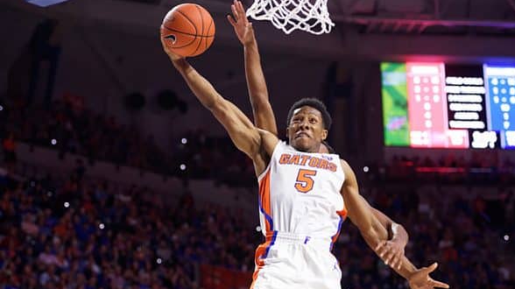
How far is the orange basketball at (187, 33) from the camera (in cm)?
471.1
